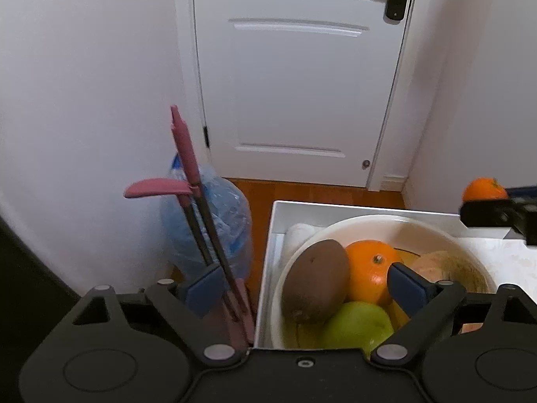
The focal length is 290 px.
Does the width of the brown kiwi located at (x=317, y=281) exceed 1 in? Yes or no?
yes
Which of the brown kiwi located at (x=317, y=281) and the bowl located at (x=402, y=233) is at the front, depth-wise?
the brown kiwi
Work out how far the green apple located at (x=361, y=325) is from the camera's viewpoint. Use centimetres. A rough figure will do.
roughly 17 cm
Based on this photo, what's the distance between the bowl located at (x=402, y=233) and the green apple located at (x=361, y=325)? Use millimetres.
roughly 123 mm
